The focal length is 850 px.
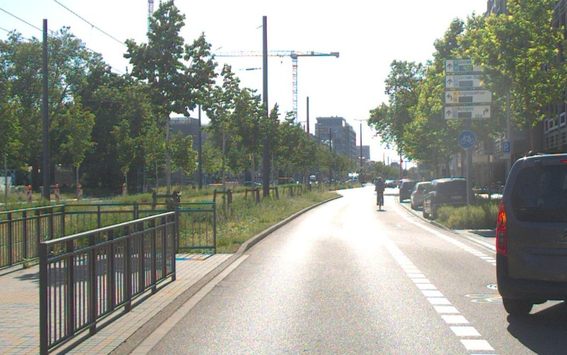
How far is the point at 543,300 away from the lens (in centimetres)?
933

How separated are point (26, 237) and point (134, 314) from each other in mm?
5976

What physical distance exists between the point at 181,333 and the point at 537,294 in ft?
12.0

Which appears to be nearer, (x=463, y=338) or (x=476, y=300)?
(x=463, y=338)

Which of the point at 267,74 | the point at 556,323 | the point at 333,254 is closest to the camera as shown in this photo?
the point at 556,323

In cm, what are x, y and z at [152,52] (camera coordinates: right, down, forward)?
(-291, -265, 1916)

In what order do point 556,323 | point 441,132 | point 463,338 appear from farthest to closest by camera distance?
point 441,132, point 556,323, point 463,338

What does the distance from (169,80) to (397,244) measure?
6449 mm

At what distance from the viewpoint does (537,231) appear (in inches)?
345

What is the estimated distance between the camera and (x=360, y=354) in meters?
7.38

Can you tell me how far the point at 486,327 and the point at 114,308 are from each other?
3834 mm

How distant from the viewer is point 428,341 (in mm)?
8019

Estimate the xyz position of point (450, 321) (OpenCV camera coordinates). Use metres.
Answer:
(1.78, 1.47, 9.02)

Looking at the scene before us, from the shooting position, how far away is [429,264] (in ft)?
49.0

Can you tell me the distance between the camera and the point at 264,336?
26.8 feet

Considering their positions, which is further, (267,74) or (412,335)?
(267,74)

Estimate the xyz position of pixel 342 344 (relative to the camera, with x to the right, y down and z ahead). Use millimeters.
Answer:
(538, 1446, 7747)

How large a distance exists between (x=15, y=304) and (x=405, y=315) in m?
4.63

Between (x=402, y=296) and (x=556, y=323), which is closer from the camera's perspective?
(x=556, y=323)

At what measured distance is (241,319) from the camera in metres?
9.10

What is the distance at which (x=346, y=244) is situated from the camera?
64.0 ft

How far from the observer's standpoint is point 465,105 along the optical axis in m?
38.2

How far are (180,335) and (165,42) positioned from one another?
1249cm
